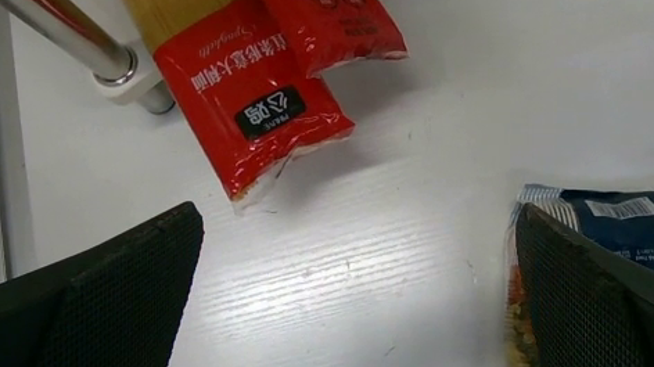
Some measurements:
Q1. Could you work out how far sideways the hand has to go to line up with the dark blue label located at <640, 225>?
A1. Something like 16.3 cm right.

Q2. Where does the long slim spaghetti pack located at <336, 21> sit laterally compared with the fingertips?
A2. My estimate is 1.9 cm left.

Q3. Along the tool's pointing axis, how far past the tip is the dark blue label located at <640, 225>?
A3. Roughly 9.1 cm ahead of the tips.

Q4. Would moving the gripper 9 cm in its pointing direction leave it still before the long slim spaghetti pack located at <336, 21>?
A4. Yes

